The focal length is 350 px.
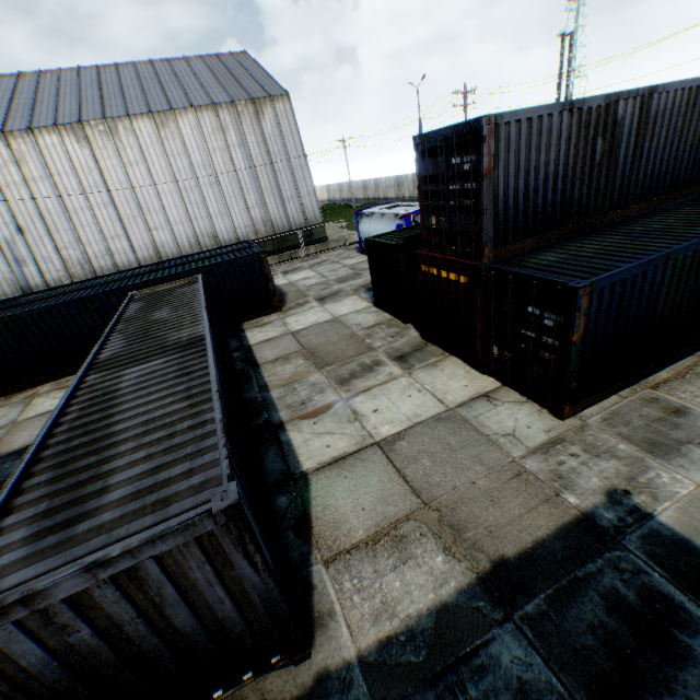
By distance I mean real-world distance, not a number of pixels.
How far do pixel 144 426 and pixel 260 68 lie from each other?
3711 centimetres

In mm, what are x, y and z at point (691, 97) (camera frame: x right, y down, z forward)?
(8888, -6556, 9102)

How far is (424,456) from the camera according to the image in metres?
7.32

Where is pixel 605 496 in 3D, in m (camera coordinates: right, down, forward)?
(4.27, 2.44, 5.85)

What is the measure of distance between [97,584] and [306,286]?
18415 millimetres

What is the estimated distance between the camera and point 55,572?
9.70ft

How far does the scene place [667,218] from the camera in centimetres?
922

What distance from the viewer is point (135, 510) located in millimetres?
3561

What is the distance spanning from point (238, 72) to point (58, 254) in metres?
21.1

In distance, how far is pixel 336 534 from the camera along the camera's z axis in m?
6.12

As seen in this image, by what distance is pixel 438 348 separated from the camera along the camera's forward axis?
11.2m

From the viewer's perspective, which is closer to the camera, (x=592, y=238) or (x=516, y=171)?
(x=516, y=171)

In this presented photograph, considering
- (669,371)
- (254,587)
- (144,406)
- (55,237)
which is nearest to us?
(254,587)

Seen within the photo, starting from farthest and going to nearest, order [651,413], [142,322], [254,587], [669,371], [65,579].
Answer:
[142,322], [669,371], [651,413], [254,587], [65,579]

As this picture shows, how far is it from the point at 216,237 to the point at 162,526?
2720 cm

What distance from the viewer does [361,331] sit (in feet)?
44.0

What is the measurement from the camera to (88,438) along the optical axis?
4914mm

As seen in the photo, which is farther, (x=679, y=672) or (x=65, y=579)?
(x=679, y=672)

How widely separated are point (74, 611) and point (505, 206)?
31.6 ft

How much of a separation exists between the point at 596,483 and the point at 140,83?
38003 millimetres

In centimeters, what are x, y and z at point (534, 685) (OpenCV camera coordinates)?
(211, 384, 401)

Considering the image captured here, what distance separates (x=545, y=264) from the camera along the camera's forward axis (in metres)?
7.81

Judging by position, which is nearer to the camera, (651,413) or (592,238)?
(651,413)
